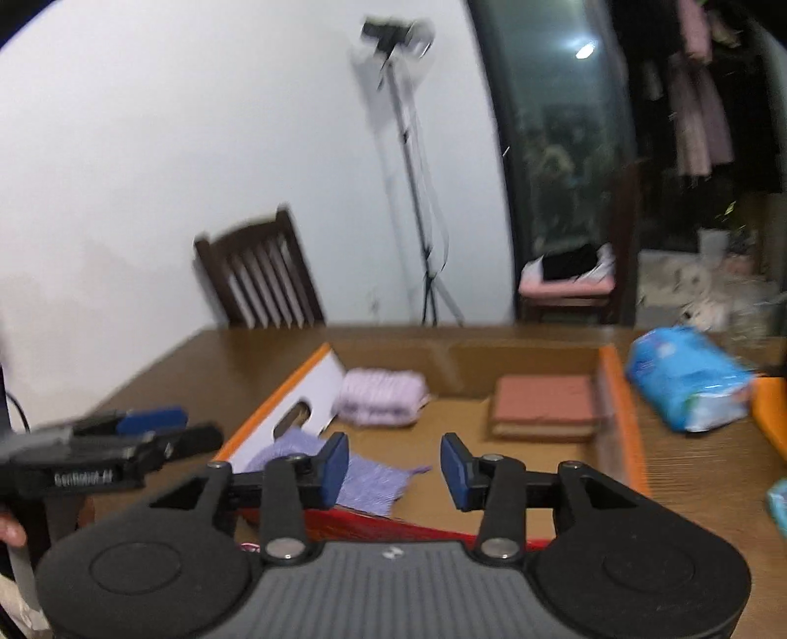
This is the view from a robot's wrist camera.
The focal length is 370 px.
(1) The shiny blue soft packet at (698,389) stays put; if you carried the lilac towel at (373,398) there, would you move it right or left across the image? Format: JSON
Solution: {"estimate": "right"}
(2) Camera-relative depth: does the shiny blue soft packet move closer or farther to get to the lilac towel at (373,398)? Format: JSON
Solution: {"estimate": "farther"}
